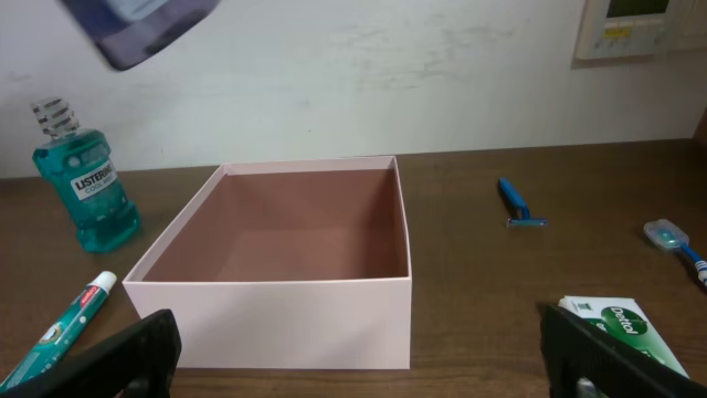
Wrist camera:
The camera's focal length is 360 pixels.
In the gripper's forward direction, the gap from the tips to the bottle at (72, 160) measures 29.0 cm.
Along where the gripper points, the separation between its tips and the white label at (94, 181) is 29.9 cm.
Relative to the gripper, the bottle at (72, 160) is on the left.
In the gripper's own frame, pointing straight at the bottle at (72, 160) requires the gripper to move down.
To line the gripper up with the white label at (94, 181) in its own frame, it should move 29.1 cm to the left and 7.9 cm down.
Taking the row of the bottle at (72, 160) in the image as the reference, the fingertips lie below it.
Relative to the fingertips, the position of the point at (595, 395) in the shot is lower.
